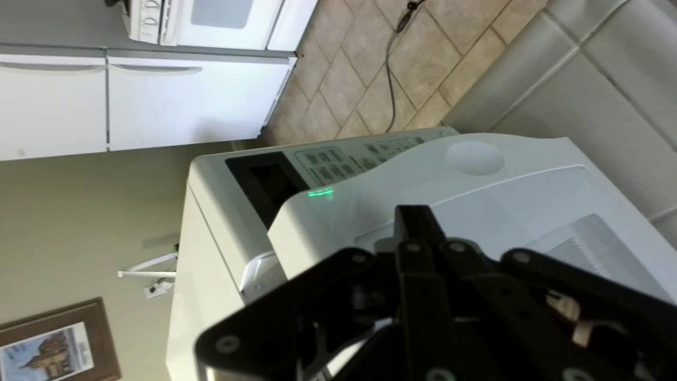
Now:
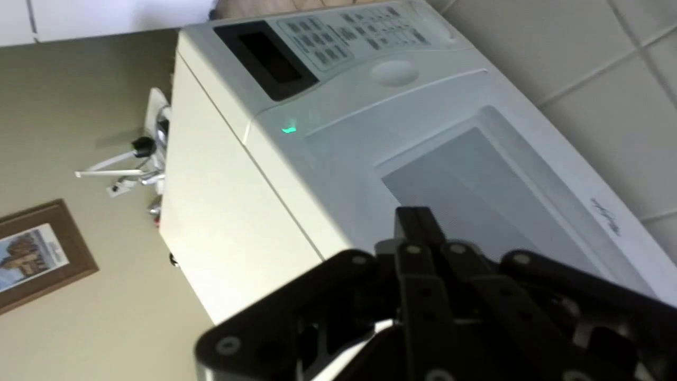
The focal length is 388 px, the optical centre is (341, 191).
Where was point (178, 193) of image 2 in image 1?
[181, 325]
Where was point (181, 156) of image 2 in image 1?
[185, 287]
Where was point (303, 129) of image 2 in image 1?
hidden
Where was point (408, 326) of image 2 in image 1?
on the gripper
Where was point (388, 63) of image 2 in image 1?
hidden
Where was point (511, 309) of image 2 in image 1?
on the gripper
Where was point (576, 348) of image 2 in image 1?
on the gripper
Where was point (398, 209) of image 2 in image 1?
on the gripper
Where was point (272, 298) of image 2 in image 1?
on the gripper
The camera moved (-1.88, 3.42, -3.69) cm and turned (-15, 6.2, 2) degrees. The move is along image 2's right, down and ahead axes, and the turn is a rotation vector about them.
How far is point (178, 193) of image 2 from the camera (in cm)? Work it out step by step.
Match in image 1: (181, 325)
Lens distortion: small
Without the rotation = (181, 325) rotated by (15, -6.2, -2) degrees = (143, 228)
Shift in x = 143 − 178 = -35 px
Pixels from centre = 143 − 341 = -198 px
Depth = (focal length × move right − pixels from centre × move ahead) / shift = (388 × (-1.88) − (-198) × (-3.69)) / (-35) = (-729.44 − 730.62) / (-35) = -1460.06 / (-35) = 41.7 cm
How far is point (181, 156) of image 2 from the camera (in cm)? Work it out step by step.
Match in image 1: (185, 287)
Lens distortion: small
Without the rotation = (185, 287) rotated by (15, -6.2, -2) degrees = (141, 192)
Shift in x = 141 − 181 = -40 px
Pixels from centre = 141 − 341 = -200 px
Depth = (focal length × move right − pixels from centre × move ahead) / shift = (388 × (-1.88) − (-200) × (-3.69)) / (-40) = (-729.44 − 738) / (-40) = -1467.44 / (-40) = 36.7 cm
